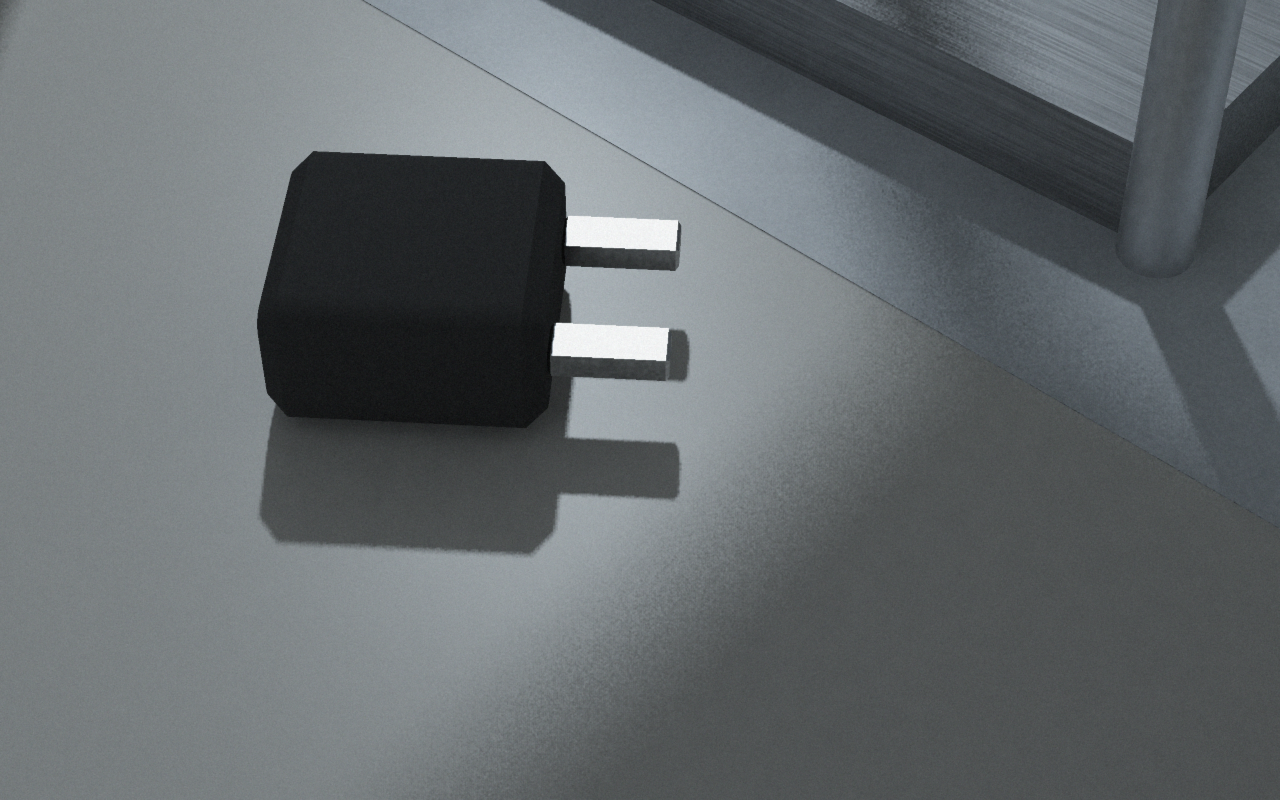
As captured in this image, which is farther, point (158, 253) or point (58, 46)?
point (58, 46)

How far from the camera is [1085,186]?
0.39 m

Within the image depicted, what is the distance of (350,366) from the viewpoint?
35.4cm

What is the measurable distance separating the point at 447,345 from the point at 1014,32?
0.11 metres

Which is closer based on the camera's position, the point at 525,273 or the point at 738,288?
the point at 525,273

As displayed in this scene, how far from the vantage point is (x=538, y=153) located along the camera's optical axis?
0.41m

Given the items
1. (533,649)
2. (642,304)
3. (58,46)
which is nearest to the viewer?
(533,649)

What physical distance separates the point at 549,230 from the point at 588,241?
0.034 ft

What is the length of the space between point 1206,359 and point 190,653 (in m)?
0.15

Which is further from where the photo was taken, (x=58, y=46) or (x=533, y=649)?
(x=58, y=46)

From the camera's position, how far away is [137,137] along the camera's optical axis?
0.41 m

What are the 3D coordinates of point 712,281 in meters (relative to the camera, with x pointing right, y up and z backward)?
(0.011, 0.017, -0.385)

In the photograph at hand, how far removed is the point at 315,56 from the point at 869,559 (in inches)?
5.32

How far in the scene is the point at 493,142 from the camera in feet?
1.34

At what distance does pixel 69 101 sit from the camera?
415mm

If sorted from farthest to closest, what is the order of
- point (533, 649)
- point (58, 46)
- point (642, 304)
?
point (58, 46) → point (642, 304) → point (533, 649)

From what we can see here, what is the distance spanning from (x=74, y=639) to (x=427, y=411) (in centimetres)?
5.7

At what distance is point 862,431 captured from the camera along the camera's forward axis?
36.4 cm

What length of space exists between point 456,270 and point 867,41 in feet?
0.28

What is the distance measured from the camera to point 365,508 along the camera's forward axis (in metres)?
0.35

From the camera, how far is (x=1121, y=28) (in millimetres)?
398

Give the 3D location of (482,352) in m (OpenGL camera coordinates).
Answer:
(-0.021, 0.006, -0.350)

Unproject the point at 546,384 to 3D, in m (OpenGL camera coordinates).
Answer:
(-0.013, 0.002, -0.359)
